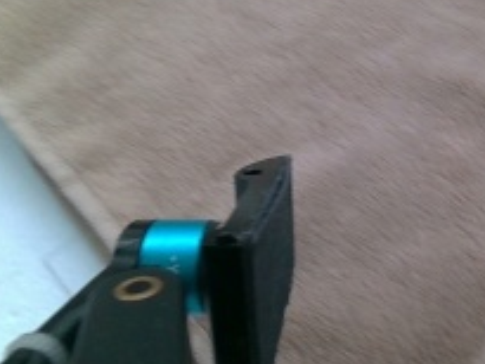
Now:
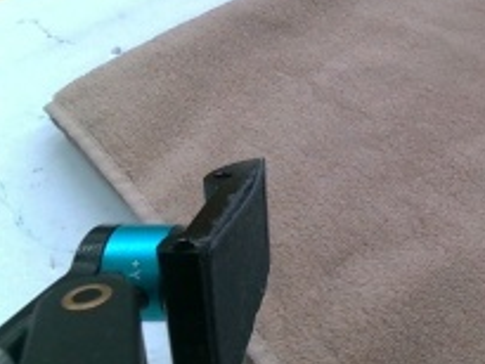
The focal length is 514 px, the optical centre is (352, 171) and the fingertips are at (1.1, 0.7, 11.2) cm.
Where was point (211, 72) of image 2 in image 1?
out of view
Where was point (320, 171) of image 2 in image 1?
[216, 78]
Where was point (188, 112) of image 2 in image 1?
[72, 19]
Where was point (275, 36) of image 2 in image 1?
out of view
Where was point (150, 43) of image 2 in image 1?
out of view
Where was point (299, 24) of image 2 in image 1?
out of view
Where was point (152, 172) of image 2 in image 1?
[24, 76]
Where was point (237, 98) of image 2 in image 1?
[131, 8]
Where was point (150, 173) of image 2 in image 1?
[20, 77]
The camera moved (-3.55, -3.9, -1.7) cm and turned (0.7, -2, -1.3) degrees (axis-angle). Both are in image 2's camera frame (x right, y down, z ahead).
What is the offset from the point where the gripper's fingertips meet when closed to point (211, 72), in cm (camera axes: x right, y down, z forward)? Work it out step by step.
In image 1: out of view, so can't triangulate
Depth by eye ~ 26.2 cm
Right of the camera = (x - centre x) * depth / focal length = (211 - 352) * 26.2 / 514 = -7.2 cm
Down from the camera = (y - centre y) * depth / focal length = (72 - 171) * 26.2 / 514 = -5.0 cm
From the fingertips = (right, down, depth) - fingertips = (-7.2, -5.0, 26.2) - (1.1, 0.7, 11.2) = (-8.3, -5.7, 15.0) cm
Between the fingers? no
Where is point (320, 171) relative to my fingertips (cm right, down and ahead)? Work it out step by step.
In image 1: (216, 78)
Lens distortion: small
Corrected for the turn = (216, 78) rotated by (-0.7, 2, 1.3) degrees = (237, 82)
Parallax in y = 82 - 171 = -89 px
Pixels from centre = 82 - 171 = -89 px
Depth = (focal length * move down - pixels from centre * move ahead) / parallax = (514 * (-3.9) - (-89) * (-1.7)) / (-89) = (-2004.6 - 151.3) / (-89) = -2155.9 / (-89) = 24.2 cm
Right of the camera = (x - centre x) * depth / focal length = (320 - 352) * 24.2 / 514 = -1.5 cm
Down from the camera = (y - centre y) * depth / focal length = (171 - 171) * 24.2 / 514 = 0.0 cm
From the fingertips = (right, down, depth) - fingertips = (-1.5, 0.0, 24.2) - (1.1, 0.7, 11.2) = (-2.6, -0.7, 13.0) cm
Between the fingers? no
